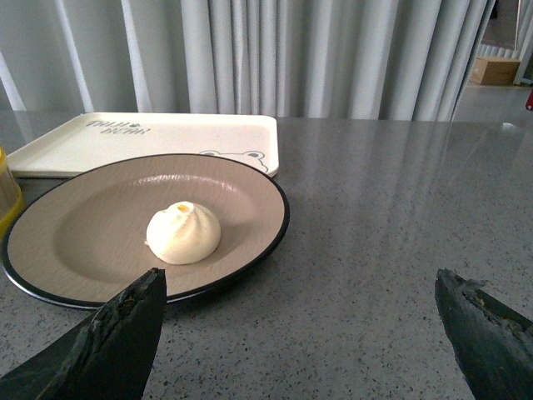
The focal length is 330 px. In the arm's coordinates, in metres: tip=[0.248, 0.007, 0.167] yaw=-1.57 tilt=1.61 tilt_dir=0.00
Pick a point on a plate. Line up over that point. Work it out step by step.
Plate: pixel (75, 249)
Spot straight below the gripper: below the picture
Error right in the picture ~ -0.164 m
Error up in the picture ~ 0.140 m
Picture right, in the arm's axes = (cos(yaw), sin(yaw)) = (cos(-1.57), sin(-1.57)) = (0.001, -1.000)
Picture up, in the arm's axes = (-sin(yaw), cos(yaw)) = (1.000, 0.001)
Move = error right * picture right + error up * picture up = -0.164 * (0.001, -1.000) + 0.140 * (1.000, 0.001) = (0.140, 0.164) m
Target = tip + move = (0.248, 0.007) + (0.140, 0.164) = (0.388, 0.171) m
Distance to move = sqrt(0.140**2 + 0.164**2) = 0.216 m
Lined up before the move (within 0.02 m)? 0.216 >= 0.02, so no
